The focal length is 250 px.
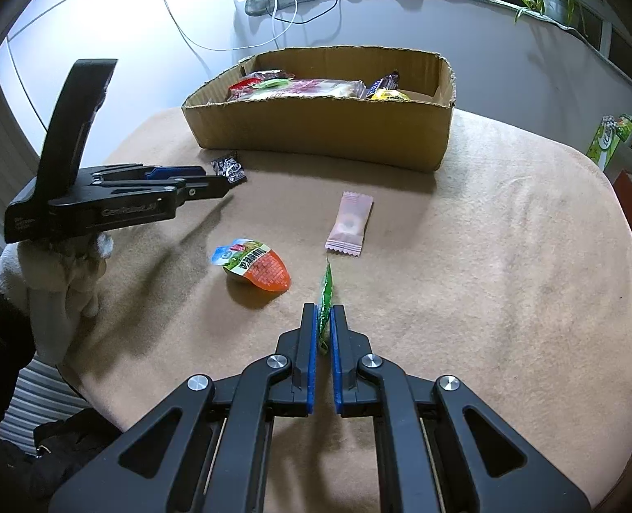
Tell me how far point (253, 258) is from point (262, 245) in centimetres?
2.1

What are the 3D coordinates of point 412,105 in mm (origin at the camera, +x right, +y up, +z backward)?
(61, 96, -131)

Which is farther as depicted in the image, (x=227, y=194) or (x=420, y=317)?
(x=227, y=194)

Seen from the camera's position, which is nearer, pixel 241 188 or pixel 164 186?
pixel 164 186

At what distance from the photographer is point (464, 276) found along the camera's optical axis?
135 millimetres

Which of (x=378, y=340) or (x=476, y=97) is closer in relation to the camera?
(x=378, y=340)

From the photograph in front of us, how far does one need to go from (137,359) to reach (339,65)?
374 millimetres

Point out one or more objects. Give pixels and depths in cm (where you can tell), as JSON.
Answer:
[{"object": "orange jelly cup", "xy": [257, 265], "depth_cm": 13.9}, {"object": "green snack packet", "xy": [326, 294], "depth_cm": 13.9}, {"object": "tan table cloth", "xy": [503, 276], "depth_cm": 12.9}, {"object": "green carton", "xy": [612, 140]}, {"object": "pink candy packet", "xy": [350, 224], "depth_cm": 16.3}]

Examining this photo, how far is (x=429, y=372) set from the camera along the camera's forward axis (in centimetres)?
11.1

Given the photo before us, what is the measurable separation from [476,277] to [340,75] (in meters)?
0.291

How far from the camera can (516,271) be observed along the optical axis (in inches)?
5.05

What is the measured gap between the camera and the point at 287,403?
0.063 meters

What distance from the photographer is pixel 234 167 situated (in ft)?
0.696

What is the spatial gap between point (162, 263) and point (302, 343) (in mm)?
145

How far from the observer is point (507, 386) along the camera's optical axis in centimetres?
9.5

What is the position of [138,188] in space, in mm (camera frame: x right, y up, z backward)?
(-107, 40, -120)

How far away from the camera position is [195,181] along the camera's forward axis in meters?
0.167

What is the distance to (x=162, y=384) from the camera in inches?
4.88
